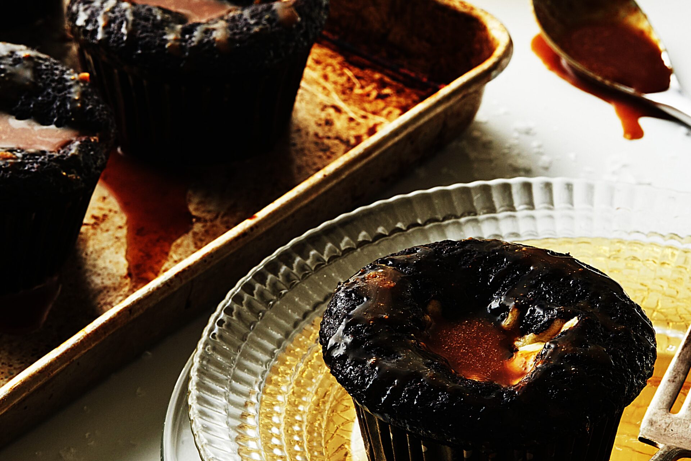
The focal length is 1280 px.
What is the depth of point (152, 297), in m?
0.335
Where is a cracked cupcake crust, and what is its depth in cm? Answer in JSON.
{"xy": [518, 300], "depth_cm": 29.7}
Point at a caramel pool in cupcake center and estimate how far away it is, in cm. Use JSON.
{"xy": [488, 347], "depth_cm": 29.0}
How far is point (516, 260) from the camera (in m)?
0.305
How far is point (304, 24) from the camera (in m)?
0.405
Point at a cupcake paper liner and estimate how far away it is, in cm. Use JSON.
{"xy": [198, 110], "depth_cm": 40.6}
